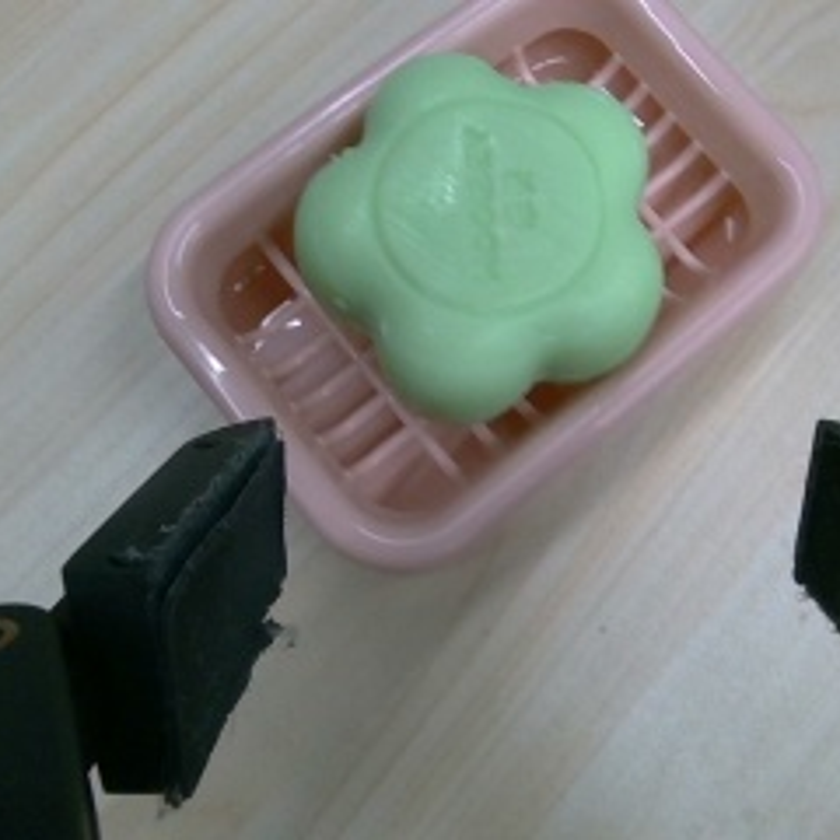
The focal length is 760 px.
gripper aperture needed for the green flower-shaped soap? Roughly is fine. Roughly 6 centimetres.
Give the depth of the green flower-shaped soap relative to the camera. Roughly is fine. Roughly 13 centimetres.
